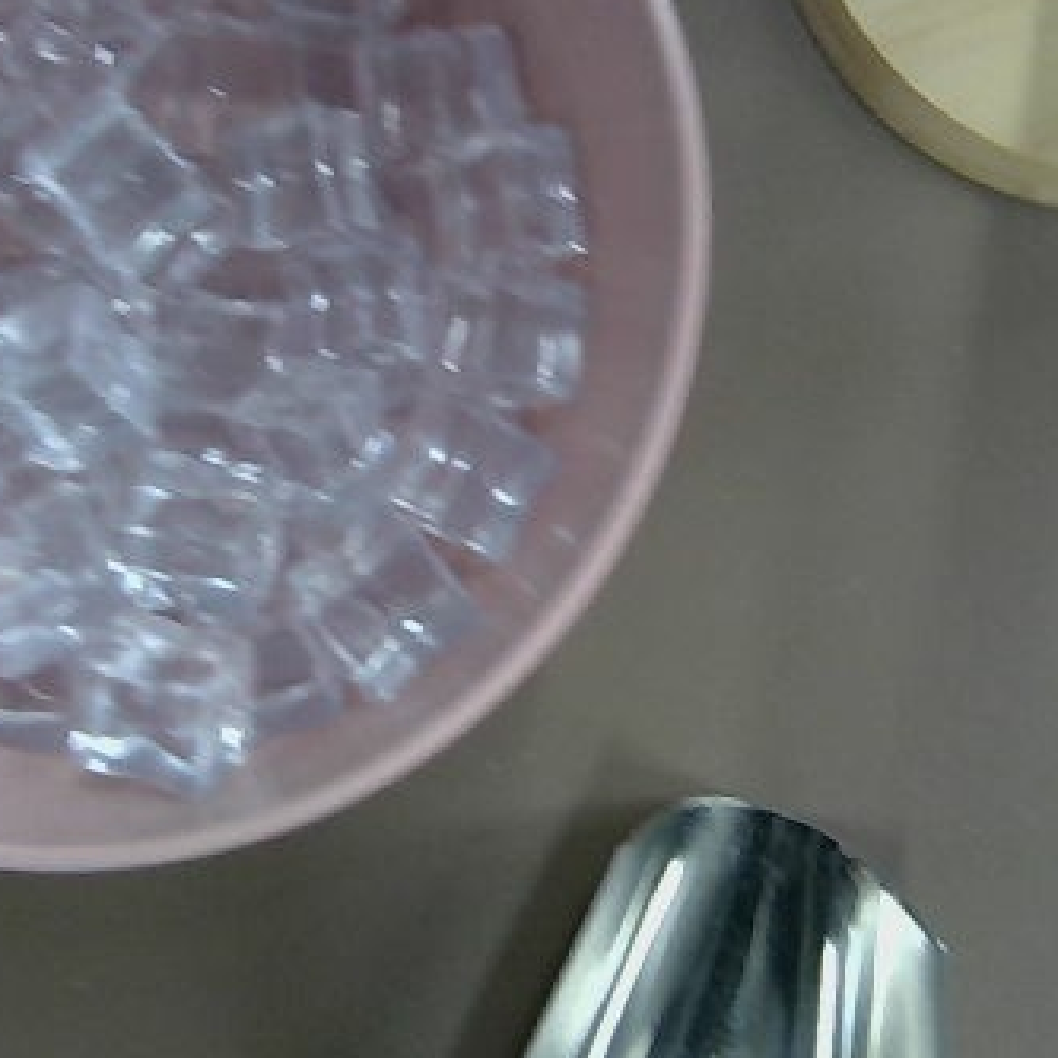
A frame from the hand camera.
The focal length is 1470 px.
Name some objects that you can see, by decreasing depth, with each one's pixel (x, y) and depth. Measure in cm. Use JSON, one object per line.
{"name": "clear plastic ice cube", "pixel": [208, 77], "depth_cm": 29.5}
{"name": "clear plastic ice cube", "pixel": [128, 192], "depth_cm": 29.4}
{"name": "clear plastic ice cube", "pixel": [424, 90], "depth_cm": 28.7}
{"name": "clear plastic ice cube", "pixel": [192, 538], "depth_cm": 28.7}
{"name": "clear plastic ice cube", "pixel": [516, 335], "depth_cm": 28.1}
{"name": "clear plastic ice cube", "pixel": [468, 474], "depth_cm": 27.9}

